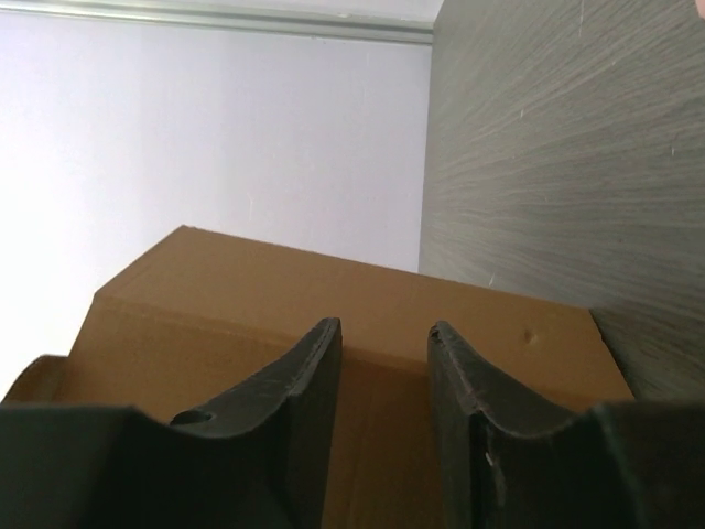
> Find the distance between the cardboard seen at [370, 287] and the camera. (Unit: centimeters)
Around 18.9 cm.
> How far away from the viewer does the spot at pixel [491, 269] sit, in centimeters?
Close to 34.8 cm.
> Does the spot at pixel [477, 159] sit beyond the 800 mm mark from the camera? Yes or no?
No.
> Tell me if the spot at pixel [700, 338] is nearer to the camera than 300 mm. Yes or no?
Yes.
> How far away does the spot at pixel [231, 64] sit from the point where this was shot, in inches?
The spot at pixel [231, 64] sits about 32.1 in away.
